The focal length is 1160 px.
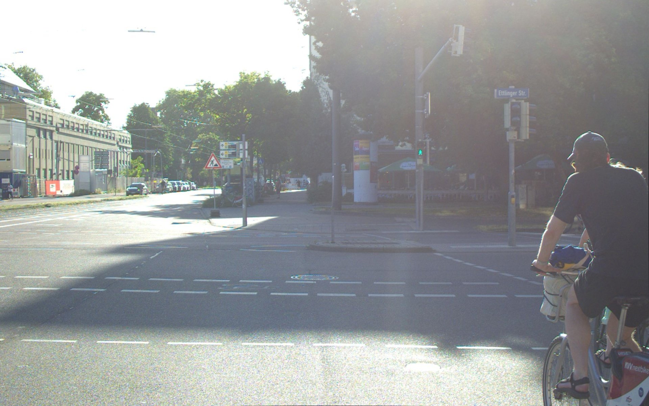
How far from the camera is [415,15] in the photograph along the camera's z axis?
46.5 meters

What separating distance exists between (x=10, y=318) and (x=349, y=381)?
17.0ft

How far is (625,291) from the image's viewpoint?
586 centimetres

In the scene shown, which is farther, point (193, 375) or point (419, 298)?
point (419, 298)

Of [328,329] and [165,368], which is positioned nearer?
[165,368]

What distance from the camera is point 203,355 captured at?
10.6 meters

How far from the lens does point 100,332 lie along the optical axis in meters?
12.0

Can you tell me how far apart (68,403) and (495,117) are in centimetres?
3759

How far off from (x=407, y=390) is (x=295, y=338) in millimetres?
2977

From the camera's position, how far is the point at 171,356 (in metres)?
10.5

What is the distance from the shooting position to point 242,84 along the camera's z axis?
7721 cm

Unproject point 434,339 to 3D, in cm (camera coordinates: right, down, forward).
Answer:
(116, 144, 1194)

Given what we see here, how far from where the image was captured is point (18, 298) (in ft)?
49.4

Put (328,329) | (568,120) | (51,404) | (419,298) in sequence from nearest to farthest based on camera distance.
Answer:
(51,404), (328,329), (419,298), (568,120)

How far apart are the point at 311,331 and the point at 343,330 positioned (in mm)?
404

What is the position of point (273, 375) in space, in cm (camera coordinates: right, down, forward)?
(-40, 145, 954)

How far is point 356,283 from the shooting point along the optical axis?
18.0 m

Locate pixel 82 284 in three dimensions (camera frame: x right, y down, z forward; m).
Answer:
(-3.55, 1.26, 17.11)

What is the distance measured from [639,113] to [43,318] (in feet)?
112

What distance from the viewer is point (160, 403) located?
8.27 metres

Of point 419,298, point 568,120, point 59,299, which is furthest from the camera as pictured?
point 568,120

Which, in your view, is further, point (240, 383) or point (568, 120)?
point (568, 120)

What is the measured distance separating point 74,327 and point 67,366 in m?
2.64
